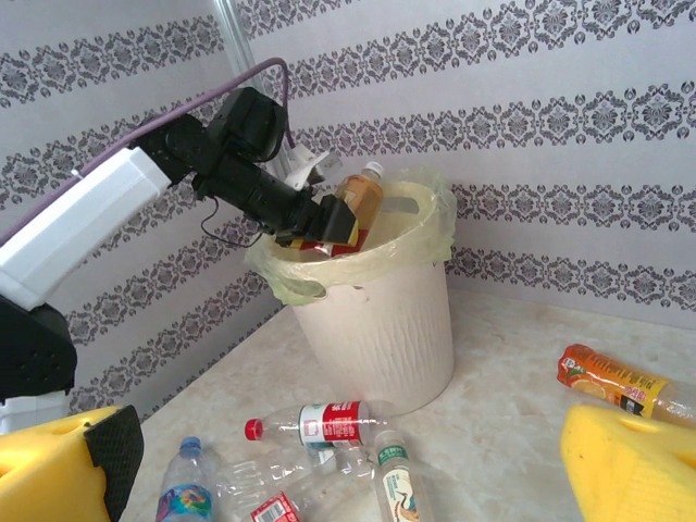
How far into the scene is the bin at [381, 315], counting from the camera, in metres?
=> Roughly 0.559 metres.
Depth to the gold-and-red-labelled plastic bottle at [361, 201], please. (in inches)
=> Roughly 23.0 inches.
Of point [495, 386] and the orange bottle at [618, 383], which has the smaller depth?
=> The orange bottle at [618, 383] is nearer the lens.
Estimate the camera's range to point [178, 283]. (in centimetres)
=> That's 90.2 centimetres.
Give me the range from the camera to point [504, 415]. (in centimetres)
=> Around 61.2 centimetres.
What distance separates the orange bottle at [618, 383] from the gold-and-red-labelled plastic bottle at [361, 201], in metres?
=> My estimate is 0.409 metres.
